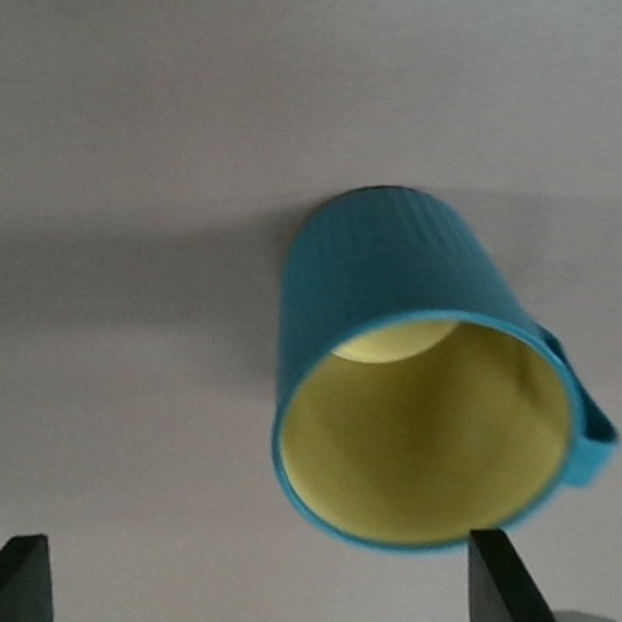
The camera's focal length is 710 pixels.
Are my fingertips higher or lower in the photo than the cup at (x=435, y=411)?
lower
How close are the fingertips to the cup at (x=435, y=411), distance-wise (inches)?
4.1
